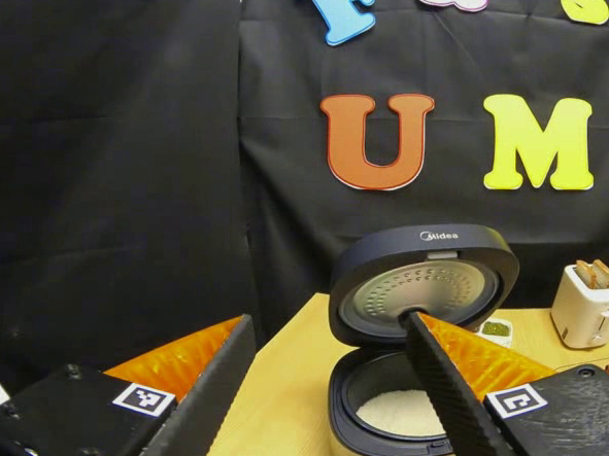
- Can you tell if the spot at pixel (377, 55) is more than 1 meter away from the camera? (Y/N)
- N
- What's the distance to the spot at pixel (469, 78) from the camera position in m?
- 0.688 meters
- Which is the closer of the two, the spot at pixel (390, 22) or the spot at pixel (301, 53)?
- the spot at pixel (390, 22)
- depth of the spot at pixel (351, 115)
[m]
- 0.819 meters
- Please determine how far apart the spot at pixel (271, 91) and the spot at pixel (377, 55) are. [m]
- 0.320 meters
- Say the depth of the spot at pixel (511, 258). [m]
- 0.273 meters
- Let me know the depth of the spot at pixel (271, 91). [m]
- 0.850 meters
